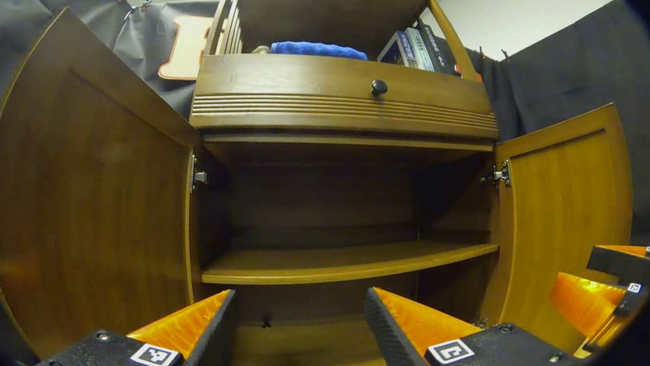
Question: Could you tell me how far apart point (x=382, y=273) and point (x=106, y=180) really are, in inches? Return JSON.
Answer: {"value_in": 13.6}

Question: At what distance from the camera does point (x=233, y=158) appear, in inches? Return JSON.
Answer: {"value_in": 19.3}

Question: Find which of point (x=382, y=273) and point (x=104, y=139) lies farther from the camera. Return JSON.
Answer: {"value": "point (x=382, y=273)"}

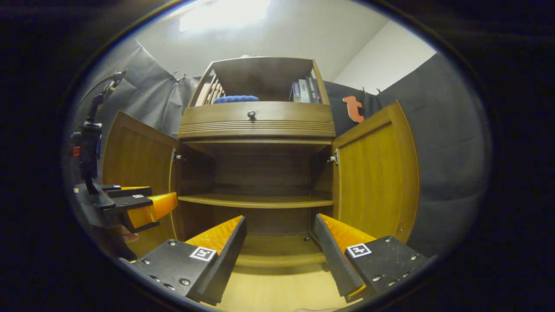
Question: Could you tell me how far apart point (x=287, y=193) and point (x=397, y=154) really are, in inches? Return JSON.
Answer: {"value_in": 23.6}

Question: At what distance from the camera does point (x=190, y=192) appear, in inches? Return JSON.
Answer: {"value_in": 17.6}

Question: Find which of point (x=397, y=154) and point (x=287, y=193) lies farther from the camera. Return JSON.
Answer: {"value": "point (x=287, y=193)"}

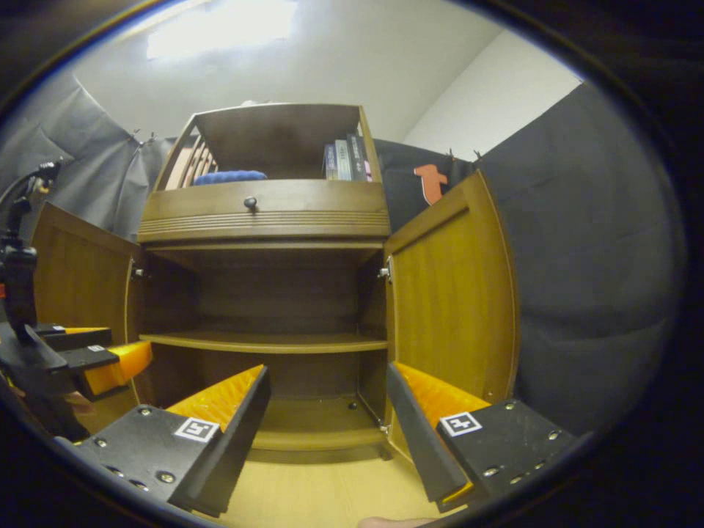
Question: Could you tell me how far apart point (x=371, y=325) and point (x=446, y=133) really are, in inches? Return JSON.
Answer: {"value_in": 76.5}

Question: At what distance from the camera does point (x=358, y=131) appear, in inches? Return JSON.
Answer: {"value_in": 27.9}

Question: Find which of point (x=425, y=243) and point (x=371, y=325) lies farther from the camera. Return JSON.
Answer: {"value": "point (x=371, y=325)"}

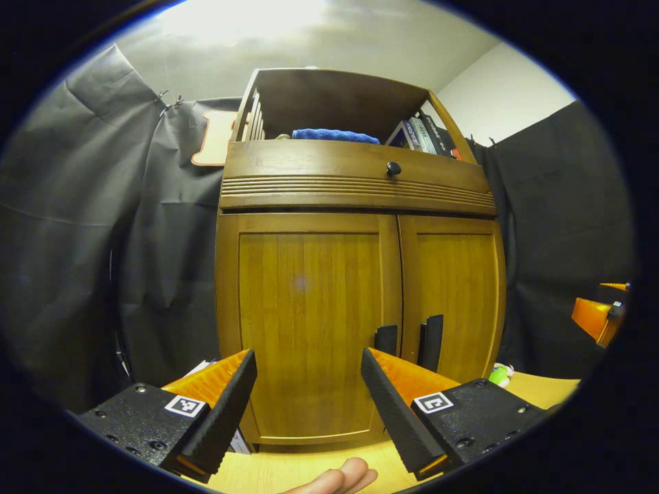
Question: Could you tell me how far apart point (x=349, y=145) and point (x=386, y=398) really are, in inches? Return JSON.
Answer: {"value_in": 15.7}

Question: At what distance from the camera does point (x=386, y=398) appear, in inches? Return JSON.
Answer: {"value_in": 3.3}

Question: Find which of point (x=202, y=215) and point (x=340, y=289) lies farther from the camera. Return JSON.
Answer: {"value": "point (x=202, y=215)"}

